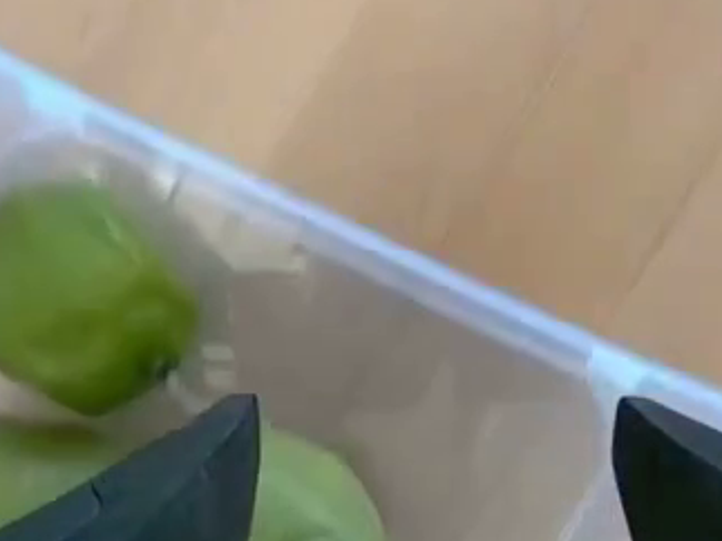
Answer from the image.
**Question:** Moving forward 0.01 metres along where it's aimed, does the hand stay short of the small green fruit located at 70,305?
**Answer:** yes

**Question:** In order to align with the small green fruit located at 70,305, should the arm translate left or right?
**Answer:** left

